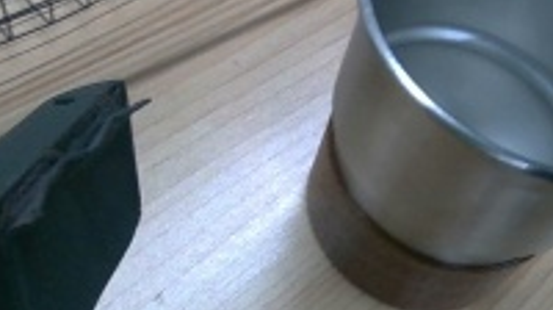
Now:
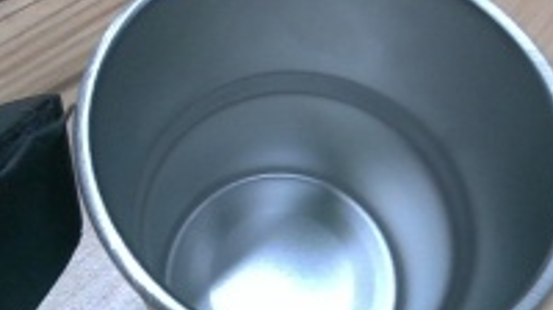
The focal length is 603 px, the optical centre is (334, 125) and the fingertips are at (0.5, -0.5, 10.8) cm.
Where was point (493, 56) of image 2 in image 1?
out of view
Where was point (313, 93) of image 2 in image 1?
[455, 46]
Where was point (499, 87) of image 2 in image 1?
out of view
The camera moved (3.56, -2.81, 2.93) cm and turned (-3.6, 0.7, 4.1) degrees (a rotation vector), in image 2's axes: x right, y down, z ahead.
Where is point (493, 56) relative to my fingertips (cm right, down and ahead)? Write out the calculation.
Same point in image 1: out of view, so can't triangulate
Depth ≈ 11.1 cm
Right of the camera = (x − centre x) × depth ÷ focal length = (493 − 334) × 11.1 ÷ 603 = 2.9 cm
Down from the camera = (y − centre y) × depth ÷ focal length = (56 − 125) × 11.1 ÷ 603 = -1.3 cm
From the fingertips = (right, down, depth) − fingertips = (2.9, -1.3, 11.1) − (0.5, -0.5, 10.8) = (2.4, -0.8, 0.3) cm
Is that point where the fingertips would close? maybe
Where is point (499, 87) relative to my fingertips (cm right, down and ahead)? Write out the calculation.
Same point in image 1: out of view, so can't triangulate
Depth ≈ 10.6 cm
Right of the camera = (x − centre x) × depth ÷ focal length = (499 − 334) × 10.6 ÷ 603 = 2.9 cm
Down from the camera = (y − centre y) × depth ÷ focal length = (87 − 125) × 10.6 ÷ 603 = -0.7 cm
From the fingertips = (right, down, depth) − fingertips = (2.9, -0.7, 10.6) − (0.5, -0.5, 10.8) = (2.4, -0.2, -0.2) cm
Is that point where the fingertips would close? maybe
